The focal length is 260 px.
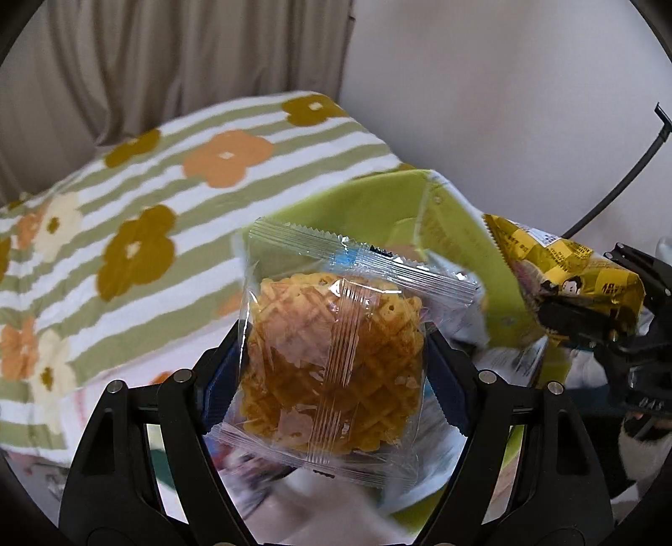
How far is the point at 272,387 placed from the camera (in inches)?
3.48

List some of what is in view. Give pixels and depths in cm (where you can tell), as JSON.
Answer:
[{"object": "black cable", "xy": [624, 183]}, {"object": "lime-green box", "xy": [462, 252], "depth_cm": 27.6}]

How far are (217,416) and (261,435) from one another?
0.031m

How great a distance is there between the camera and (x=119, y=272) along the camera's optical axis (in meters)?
0.467

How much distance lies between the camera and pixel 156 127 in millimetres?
835

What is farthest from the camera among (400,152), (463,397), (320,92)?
(320,92)

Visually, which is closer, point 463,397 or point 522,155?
point 463,397

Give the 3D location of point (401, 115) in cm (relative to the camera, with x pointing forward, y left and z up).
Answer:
(89.4, -26.0, 56.3)

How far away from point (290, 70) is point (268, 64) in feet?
0.408

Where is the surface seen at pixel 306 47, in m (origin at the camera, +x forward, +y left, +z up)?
(0.894, 0.137, 0.969)

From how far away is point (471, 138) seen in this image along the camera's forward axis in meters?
0.695

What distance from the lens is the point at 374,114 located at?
1.018 m

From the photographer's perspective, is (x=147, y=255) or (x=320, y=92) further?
(x=320, y=92)

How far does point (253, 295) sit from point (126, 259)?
0.628 meters

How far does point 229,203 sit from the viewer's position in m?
0.625

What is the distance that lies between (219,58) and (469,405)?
48.77 inches

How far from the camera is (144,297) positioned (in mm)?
455

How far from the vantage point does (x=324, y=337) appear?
91 millimetres
